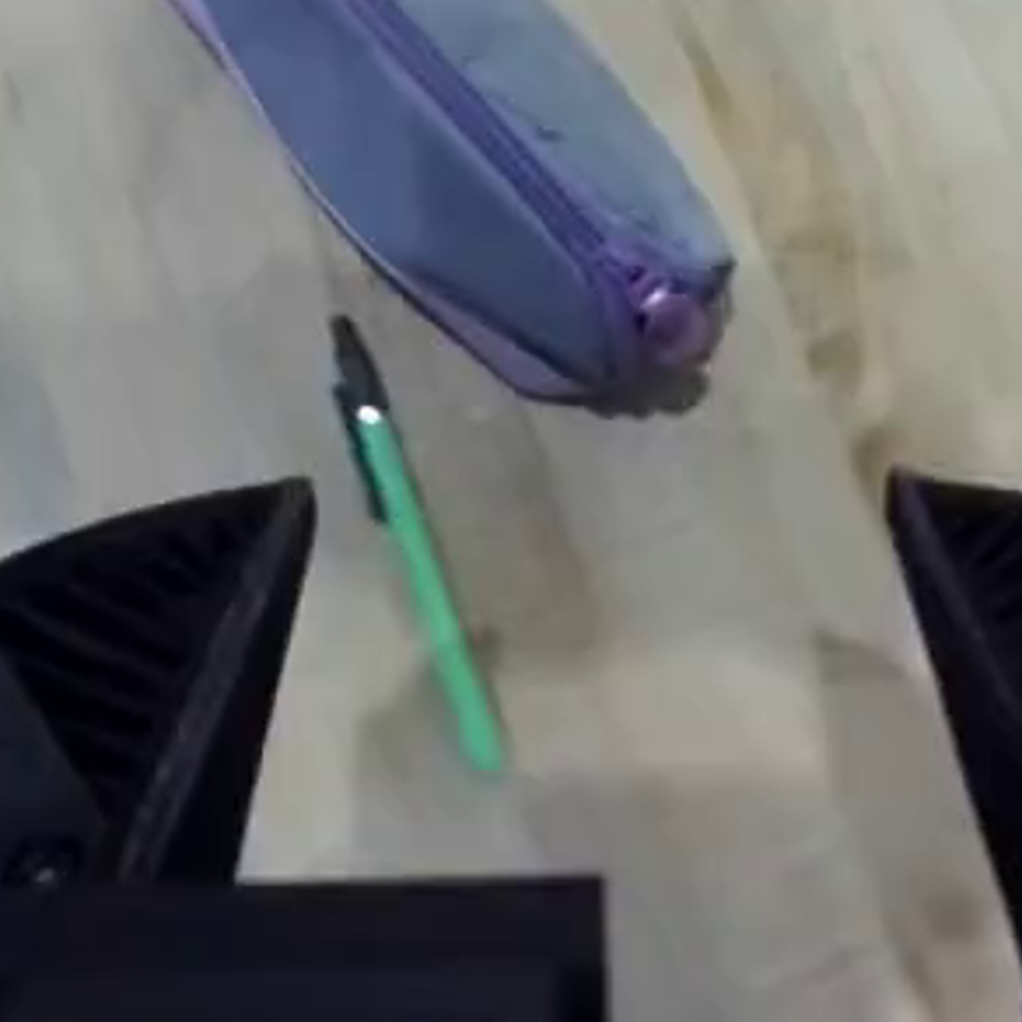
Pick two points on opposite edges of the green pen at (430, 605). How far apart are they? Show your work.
Actual size ≈ 14.8 cm
Edges: (333, 319), (488, 773)
Size in pixels = √((488 - 333)² + (773 - 319)²) = 480 px
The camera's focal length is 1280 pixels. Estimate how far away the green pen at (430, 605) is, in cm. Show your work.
Distance from the camera = focal length · actual size / size in pixels = 1280 · 14.8 / 480 = 39.5 cm
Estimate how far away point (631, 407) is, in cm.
40.9
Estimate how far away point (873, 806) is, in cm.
39.3
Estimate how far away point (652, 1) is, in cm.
42.8
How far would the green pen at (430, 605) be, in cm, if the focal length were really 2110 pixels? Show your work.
Distance from the camera = focal length · actual size / size in pixels = 2110 · 14.8 / 480 = 65.1 cm
